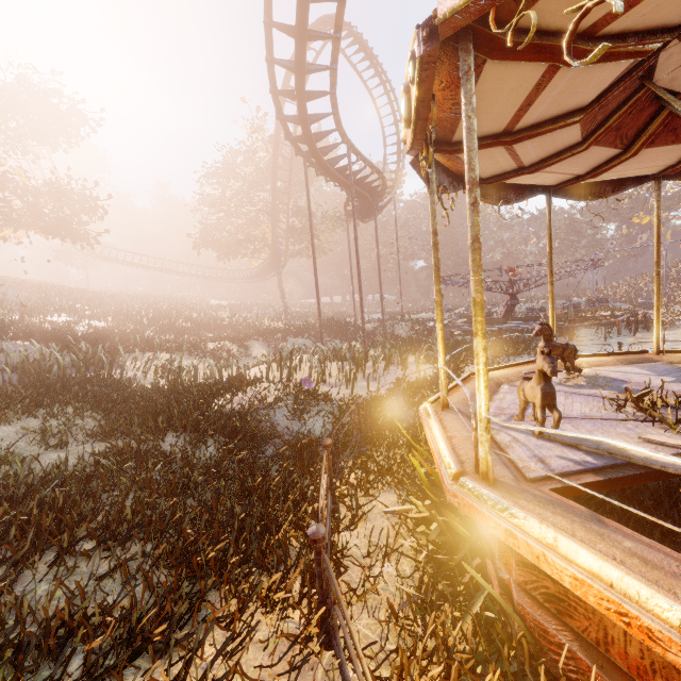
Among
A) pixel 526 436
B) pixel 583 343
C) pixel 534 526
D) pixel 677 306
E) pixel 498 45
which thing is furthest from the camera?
pixel 677 306

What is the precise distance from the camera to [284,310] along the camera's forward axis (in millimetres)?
37438

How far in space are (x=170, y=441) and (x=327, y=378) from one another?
6760mm

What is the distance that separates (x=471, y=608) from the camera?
126 inches

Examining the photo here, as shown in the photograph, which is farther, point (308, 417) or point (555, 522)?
point (308, 417)

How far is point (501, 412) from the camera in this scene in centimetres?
463

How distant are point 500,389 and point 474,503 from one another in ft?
11.3

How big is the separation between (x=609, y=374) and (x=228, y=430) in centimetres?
732

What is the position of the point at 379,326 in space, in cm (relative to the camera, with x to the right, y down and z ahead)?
(356, -132, 3117)

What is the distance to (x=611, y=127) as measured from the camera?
444 centimetres

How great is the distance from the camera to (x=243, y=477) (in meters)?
5.83

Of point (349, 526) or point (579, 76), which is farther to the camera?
point (349, 526)

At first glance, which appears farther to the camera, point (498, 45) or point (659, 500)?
point (659, 500)

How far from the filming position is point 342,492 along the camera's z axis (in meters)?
6.12

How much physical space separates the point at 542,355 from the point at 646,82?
341cm

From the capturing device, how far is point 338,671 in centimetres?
285

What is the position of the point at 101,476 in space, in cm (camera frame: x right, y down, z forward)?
(-335, 191, 478)

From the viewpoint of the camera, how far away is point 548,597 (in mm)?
2557

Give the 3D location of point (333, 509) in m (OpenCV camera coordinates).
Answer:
(-0.10, 2.48, 5.00)

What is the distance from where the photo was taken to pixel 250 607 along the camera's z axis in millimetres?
3354

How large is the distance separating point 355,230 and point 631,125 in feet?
35.4

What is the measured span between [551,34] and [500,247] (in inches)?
3302

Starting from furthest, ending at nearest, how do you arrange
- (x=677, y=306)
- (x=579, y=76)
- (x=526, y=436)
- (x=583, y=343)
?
(x=677, y=306) > (x=583, y=343) > (x=526, y=436) > (x=579, y=76)
